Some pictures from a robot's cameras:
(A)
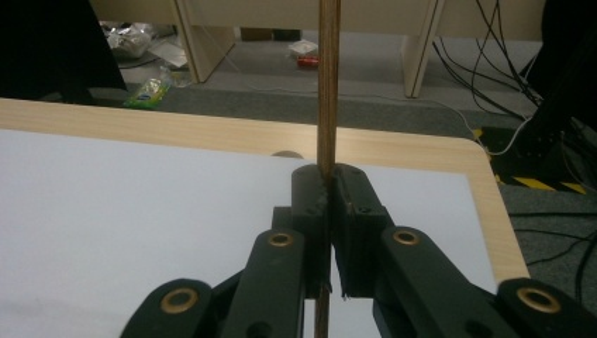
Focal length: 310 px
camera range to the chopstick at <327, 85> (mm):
83
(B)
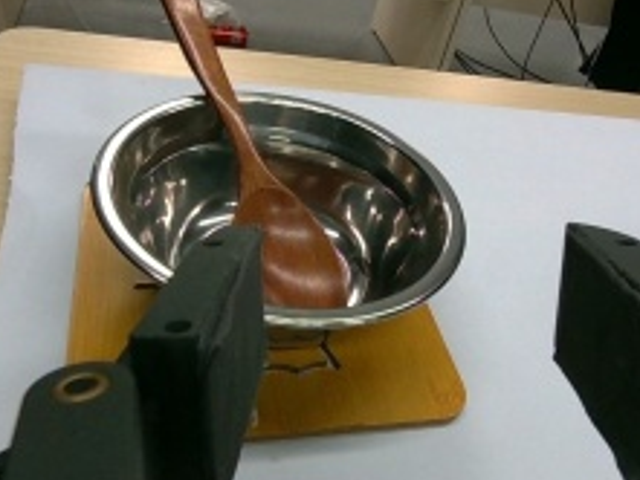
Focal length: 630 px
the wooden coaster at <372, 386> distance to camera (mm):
231
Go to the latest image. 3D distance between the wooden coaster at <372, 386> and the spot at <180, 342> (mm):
169
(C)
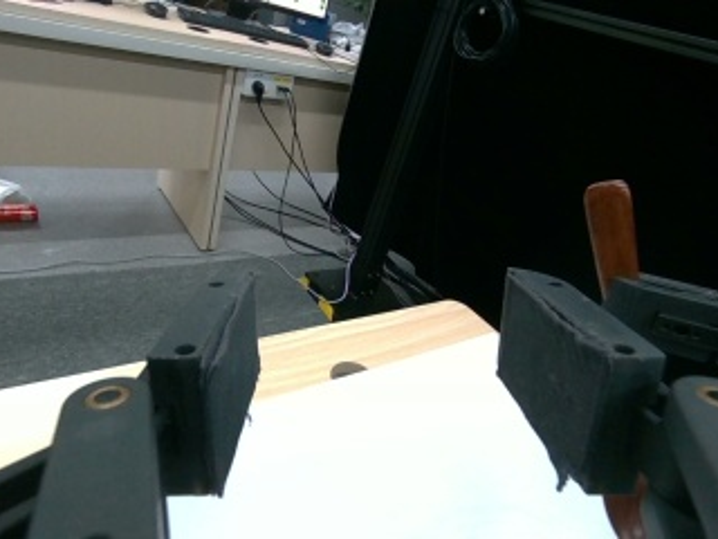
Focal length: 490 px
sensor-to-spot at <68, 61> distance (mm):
1227
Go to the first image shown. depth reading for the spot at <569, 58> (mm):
1001
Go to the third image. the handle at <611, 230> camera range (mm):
200
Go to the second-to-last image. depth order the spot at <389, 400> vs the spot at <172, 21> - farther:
spot at <172, 21>
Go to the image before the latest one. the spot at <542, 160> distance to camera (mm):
393
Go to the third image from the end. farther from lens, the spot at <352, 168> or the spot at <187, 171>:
spot at <187, 171>
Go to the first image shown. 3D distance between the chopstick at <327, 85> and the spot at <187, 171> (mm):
305
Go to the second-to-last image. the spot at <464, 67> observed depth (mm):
2174
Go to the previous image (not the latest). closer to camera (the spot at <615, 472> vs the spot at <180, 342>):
spot at <180, 342>
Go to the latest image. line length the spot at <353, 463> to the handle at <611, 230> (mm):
279
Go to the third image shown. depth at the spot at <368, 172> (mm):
1674
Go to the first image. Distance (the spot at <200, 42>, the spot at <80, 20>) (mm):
615
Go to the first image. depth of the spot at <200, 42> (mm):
1719
